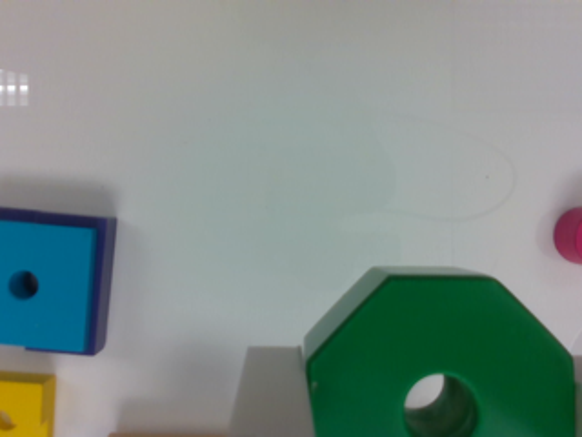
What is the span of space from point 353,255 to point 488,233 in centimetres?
8.1

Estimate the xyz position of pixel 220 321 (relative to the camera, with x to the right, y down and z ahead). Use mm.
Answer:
(-43, 63, 336)

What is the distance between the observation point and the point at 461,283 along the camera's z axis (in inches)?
4.36

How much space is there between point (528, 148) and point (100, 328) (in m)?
0.272

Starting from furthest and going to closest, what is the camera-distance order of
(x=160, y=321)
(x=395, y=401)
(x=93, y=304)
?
(x=160, y=321) > (x=93, y=304) > (x=395, y=401)

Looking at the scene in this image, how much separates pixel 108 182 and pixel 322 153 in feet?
0.422

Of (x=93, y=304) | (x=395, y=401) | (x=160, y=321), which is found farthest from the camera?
(x=160, y=321)

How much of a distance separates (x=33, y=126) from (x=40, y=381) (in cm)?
14.9

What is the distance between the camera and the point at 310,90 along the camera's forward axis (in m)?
0.330

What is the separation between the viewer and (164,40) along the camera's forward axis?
32.9 cm

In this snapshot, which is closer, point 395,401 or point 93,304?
point 395,401

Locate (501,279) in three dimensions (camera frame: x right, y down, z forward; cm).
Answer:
(12.5, 3.7, 33.8)

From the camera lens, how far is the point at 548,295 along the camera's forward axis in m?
0.338

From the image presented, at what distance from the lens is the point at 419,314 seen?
11.0cm

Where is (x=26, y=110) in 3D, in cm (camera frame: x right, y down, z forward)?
(-15.6, -6.3, 33.0)

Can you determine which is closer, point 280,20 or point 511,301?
point 511,301

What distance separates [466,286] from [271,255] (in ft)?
0.752

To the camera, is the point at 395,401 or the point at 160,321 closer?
the point at 395,401

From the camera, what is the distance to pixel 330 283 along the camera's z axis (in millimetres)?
336

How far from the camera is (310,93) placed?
0.331 meters

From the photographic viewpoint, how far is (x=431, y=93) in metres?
0.331

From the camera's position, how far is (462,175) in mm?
334

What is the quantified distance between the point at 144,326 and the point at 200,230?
0.067 metres
